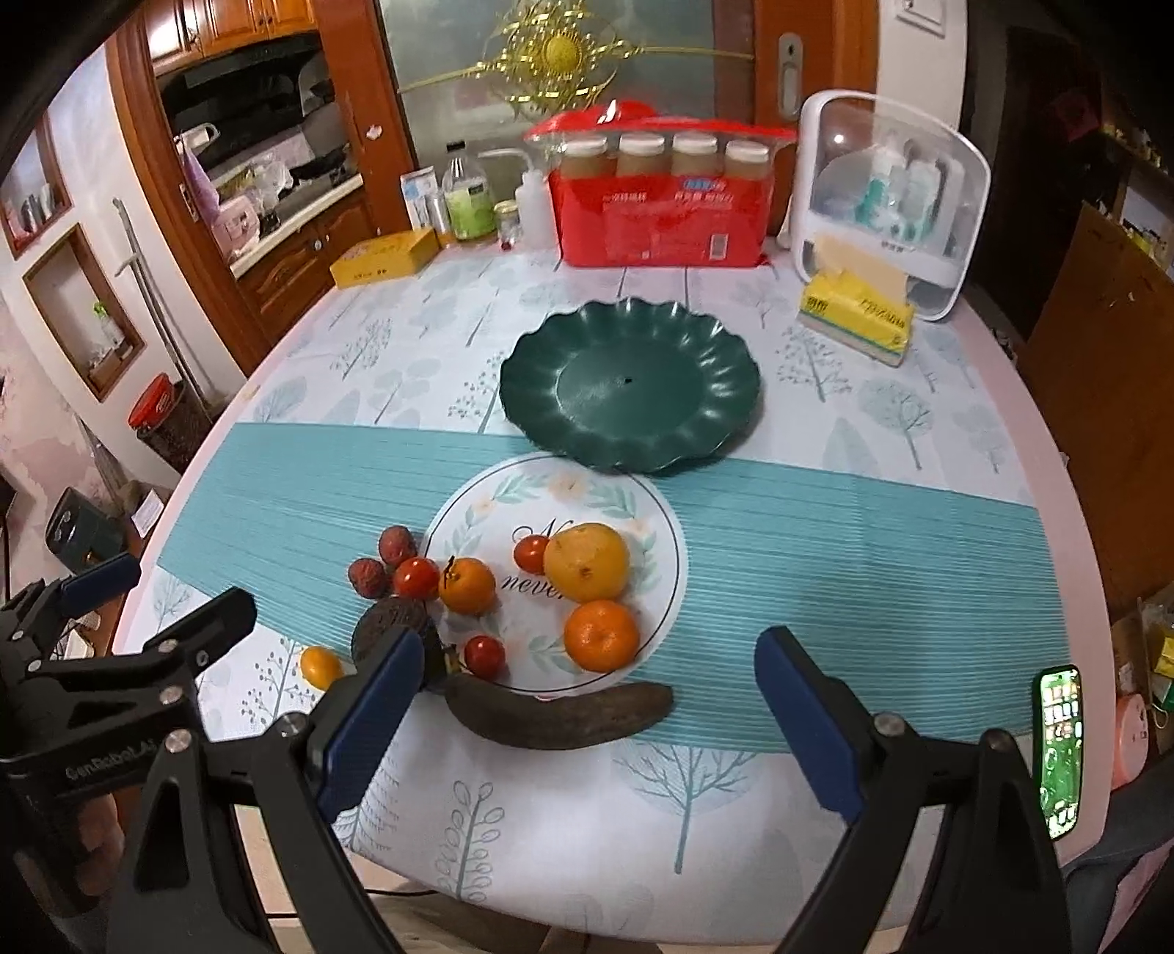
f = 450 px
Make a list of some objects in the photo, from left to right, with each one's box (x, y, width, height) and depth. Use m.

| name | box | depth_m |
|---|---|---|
| yellow cherry tomato | [300, 647, 44, 44] | 0.260 |
| yellow cardboard box | [330, 227, 110, 61] | 0.587 |
| red cherry tomato | [393, 557, 47, 43] | 0.294 |
| yellow orange fruit | [438, 557, 58, 59] | 0.280 |
| dark brown banana | [445, 673, 229, 78] | 0.238 |
| red cherry tomato | [464, 634, 42, 46] | 0.264 |
| green scalloped plate | [500, 298, 261, 175] | 0.405 |
| red cherry tomato | [513, 534, 37, 41] | 0.301 |
| red plastic jar package | [526, 101, 270, 166] | 0.436 |
| yellow orange fruit | [544, 522, 86, 81] | 0.267 |
| yellow orange fruit | [564, 600, 76, 73] | 0.254 |
| yellow tissue pack | [799, 271, 115, 95] | 0.404 |

